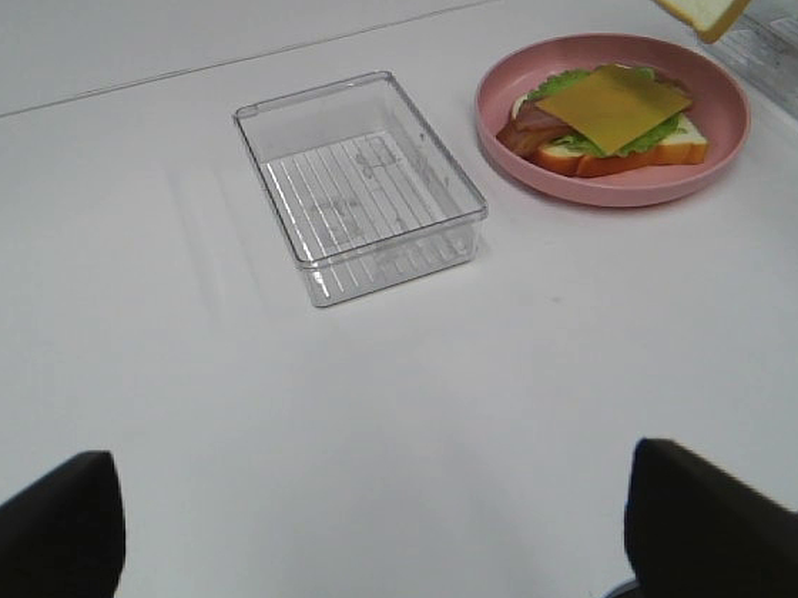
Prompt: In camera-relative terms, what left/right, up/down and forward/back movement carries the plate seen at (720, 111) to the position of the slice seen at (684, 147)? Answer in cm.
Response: Left by 4.2 cm; down by 3.5 cm; back by 3.2 cm.

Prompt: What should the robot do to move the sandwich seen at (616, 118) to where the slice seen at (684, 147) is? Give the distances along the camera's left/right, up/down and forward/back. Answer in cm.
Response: Right by 4.9 cm; down by 2.3 cm; back by 0.5 cm.

